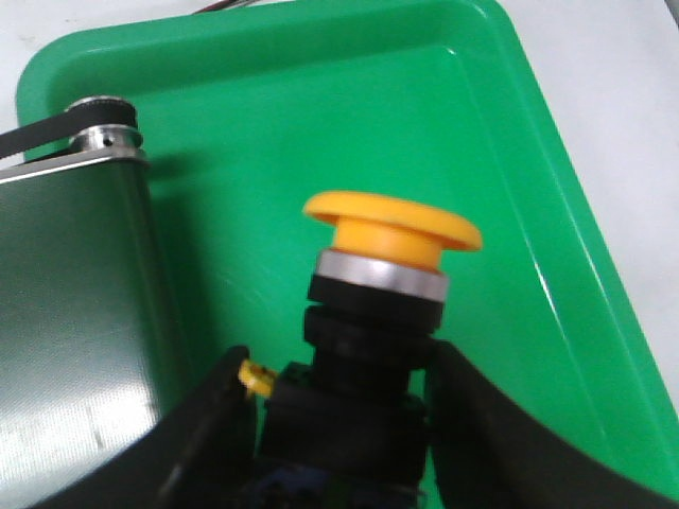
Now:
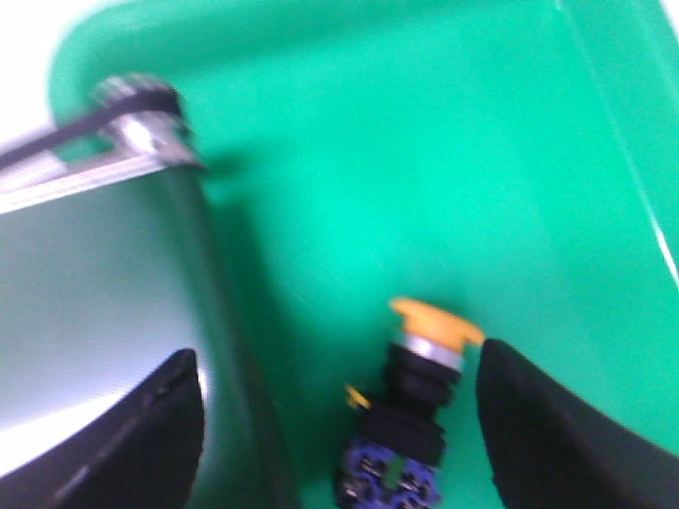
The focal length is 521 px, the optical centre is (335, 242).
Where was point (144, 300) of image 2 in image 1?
[90, 267]
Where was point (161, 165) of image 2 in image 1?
[110, 162]
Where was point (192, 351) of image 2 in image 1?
on the gripper
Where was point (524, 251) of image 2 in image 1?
hidden
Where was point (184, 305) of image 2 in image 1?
[122, 273]
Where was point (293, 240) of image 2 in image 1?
[224, 234]
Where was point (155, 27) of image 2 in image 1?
[113, 51]
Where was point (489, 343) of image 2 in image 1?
on the gripper
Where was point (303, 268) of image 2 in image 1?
[232, 258]
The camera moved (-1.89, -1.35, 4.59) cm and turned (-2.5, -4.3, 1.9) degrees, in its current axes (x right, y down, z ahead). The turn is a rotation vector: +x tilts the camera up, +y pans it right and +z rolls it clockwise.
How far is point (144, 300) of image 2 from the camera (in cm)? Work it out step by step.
Same point in image 1: (90, 267)
Lens distortion: small
With the camera's turn undone = (90, 267) rotated by (2.5, 4.3, -1.9) degrees = (137, 251)
Parallax in y = 251 - 300 = -49 px
Pixels from centre = 251 - 242 = 9 px
Depth = (focal length · move down - pixels from centre · move ahead) / parallax = (521 · (-1.35) - 9 · 4.59) / (-49) = (-703.35 - 41.31) / (-49) = -744.66 / (-49) = 15.2 cm
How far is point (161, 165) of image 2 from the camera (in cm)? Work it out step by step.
Same point in image 1: (110, 162)
Lens distortion: small
With the camera's turn undone = (110, 162) rotated by (2.5, 4.3, -1.9) degrees = (151, 148)
Parallax in y = 148 - 165 = -17 px
Pixels from centre = 148 - 242 = -94 px
Depth = (focal length · move down - pixels from centre · move ahead) / parallax = (521 · (-1.35) - (-94) · 4.59) / (-17) = (-703.35 - (-431.46)) / (-17) = -271.89 / (-17) = 16.0 cm
